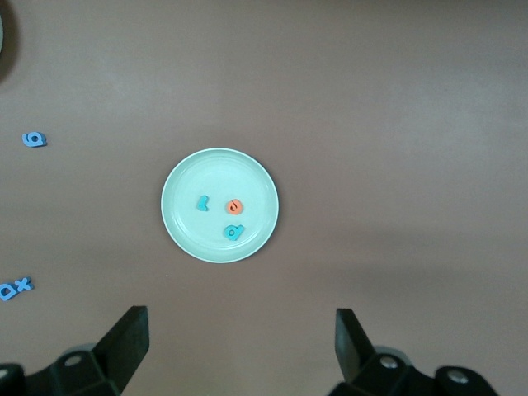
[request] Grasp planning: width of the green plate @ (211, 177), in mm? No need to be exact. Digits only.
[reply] 198
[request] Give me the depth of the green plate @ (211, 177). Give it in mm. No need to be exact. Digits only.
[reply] 553
